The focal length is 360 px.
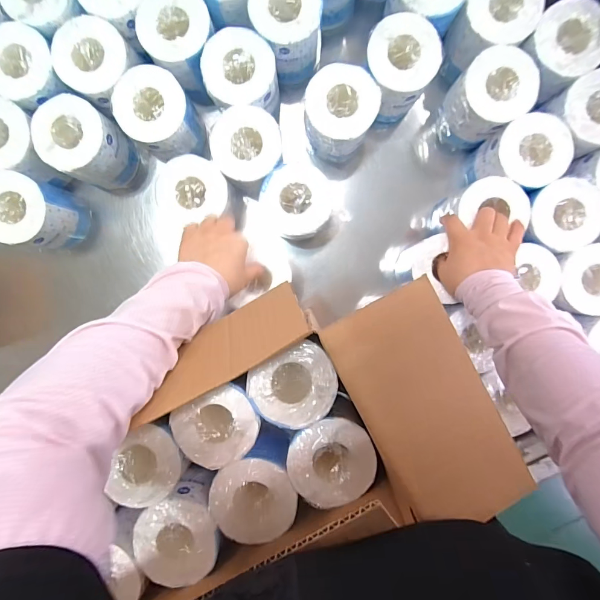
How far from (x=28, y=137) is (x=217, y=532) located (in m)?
0.569

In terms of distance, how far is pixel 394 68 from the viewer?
0.472 meters

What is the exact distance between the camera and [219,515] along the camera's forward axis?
0.402 metres

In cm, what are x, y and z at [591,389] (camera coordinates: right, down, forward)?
(25.9, 8.0, 31.7)

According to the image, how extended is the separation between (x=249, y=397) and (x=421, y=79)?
18.22 inches

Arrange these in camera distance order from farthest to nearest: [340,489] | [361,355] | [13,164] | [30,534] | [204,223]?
[13,164] → [204,223] → [340,489] → [361,355] → [30,534]

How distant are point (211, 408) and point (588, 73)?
639mm

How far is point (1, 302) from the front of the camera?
711mm

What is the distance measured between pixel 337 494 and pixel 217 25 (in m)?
0.627

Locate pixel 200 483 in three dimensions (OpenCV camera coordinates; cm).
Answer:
(-12.3, 22.7, 44.0)

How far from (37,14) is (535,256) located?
2.457 feet

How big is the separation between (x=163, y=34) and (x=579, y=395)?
636 mm

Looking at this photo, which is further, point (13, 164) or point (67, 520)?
point (13, 164)

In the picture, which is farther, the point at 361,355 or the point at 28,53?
the point at 28,53

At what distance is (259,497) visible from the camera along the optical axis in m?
0.401

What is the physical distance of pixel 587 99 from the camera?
1.540ft

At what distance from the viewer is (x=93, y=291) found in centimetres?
64.0

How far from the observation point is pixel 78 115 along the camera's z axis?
0.478 m

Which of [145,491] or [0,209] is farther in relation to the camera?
[0,209]

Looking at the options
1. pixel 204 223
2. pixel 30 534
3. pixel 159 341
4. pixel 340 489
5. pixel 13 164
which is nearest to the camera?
pixel 30 534

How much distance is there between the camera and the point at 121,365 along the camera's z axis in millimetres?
279

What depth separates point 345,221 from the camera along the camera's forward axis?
0.606 meters

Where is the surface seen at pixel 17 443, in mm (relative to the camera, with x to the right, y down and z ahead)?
(-170, 87, 215)
